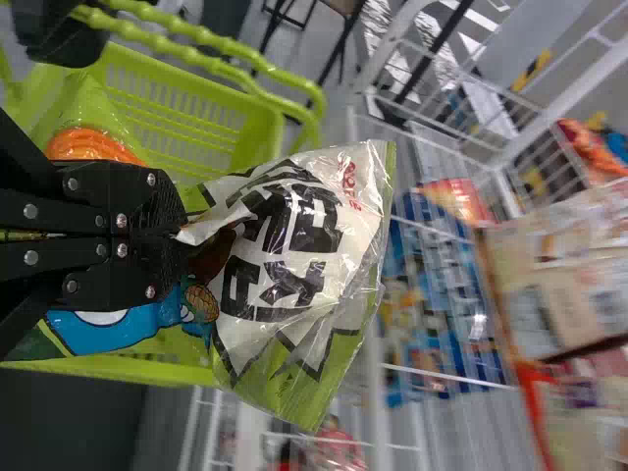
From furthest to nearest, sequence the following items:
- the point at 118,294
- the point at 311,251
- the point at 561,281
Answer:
1. the point at 561,281
2. the point at 311,251
3. the point at 118,294

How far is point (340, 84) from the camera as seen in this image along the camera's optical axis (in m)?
2.46

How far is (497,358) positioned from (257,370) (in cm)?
32.8

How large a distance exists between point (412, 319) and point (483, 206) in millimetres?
185

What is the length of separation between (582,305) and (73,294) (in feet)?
1.18

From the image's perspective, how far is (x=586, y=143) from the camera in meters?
1.24

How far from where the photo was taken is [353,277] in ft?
0.59

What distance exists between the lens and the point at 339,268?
0.18m

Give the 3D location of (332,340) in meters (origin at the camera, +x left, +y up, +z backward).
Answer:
(-0.006, -0.050, -0.182)

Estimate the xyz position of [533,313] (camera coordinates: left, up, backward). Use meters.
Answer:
(-0.192, -0.072, -0.343)

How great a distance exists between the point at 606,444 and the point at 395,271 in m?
0.29

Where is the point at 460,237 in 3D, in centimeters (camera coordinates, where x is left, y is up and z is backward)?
(-17.6, -0.6, -47.9)

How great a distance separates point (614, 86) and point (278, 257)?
2.10 meters

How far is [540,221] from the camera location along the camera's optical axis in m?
0.37

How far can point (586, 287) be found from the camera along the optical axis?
1.053 feet

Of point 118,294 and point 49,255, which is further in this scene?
point 118,294

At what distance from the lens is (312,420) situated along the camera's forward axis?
0.613ft

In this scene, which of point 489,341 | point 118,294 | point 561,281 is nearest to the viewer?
point 118,294

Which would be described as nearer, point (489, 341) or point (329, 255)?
point (329, 255)

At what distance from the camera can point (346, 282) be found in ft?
0.58

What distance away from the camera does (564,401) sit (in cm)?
29.3

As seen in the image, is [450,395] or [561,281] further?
[450,395]

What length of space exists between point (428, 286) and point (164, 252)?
389 mm
